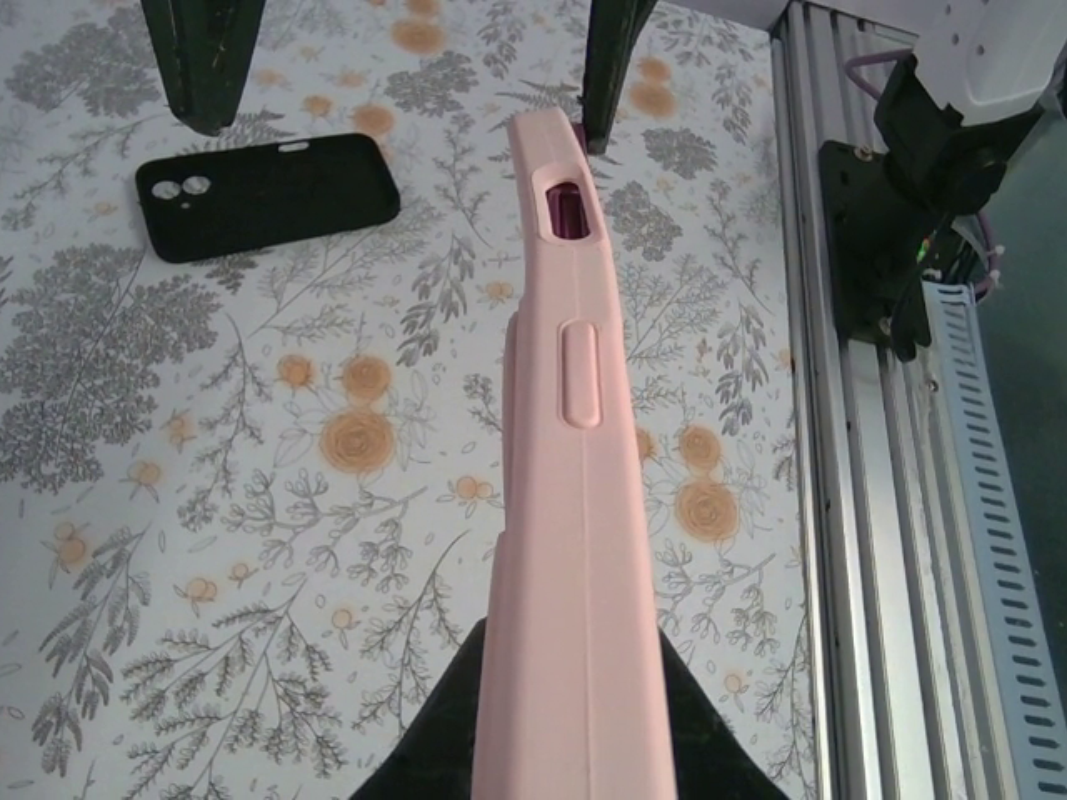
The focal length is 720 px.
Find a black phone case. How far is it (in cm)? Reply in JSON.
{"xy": [292, 190], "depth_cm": 46.6}
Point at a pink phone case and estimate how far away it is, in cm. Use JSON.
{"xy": [572, 712], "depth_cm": 5.4}
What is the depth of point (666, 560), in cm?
40.3
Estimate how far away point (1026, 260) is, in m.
0.597
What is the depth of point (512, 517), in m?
0.068
